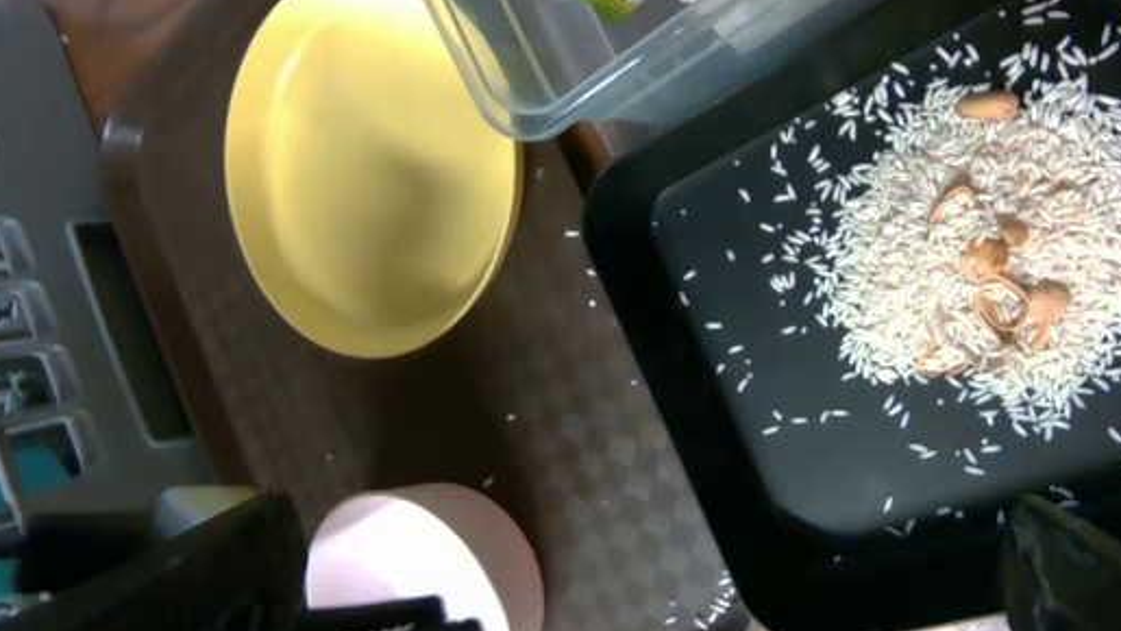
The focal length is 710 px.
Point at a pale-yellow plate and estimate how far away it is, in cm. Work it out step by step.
Position in the image: (375, 172)
Edges: (265, 20), (453, 321)
Span in the image = √((453 - 265)² + (321 - 20)²) = 355 px
Real span ≈ 17.6 cm
Depth = focal length × real span / span in the image = 710 × 17.6 / 355 = 35.2 cm
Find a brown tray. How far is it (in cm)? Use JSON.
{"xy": [514, 405], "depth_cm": 33.2}
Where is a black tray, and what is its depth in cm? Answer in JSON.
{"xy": [845, 584], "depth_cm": 26.9}
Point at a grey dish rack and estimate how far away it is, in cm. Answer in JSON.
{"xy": [62, 377], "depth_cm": 38.8}
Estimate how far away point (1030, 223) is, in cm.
23.4
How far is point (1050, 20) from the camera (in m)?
0.225
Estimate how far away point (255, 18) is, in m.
0.377
